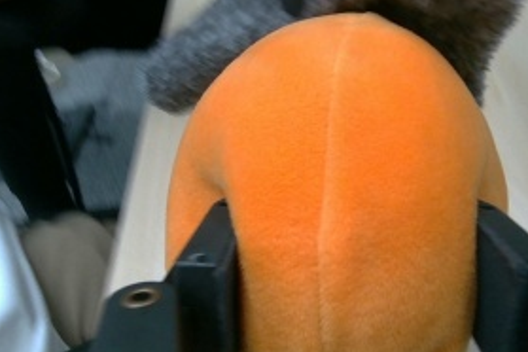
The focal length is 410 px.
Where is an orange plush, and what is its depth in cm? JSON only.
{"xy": [335, 140], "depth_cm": 7.4}
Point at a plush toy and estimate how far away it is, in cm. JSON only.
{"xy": [453, 2], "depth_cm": 11.3}
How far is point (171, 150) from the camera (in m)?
0.273
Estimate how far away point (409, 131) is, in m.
0.076
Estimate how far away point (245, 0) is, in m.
0.138
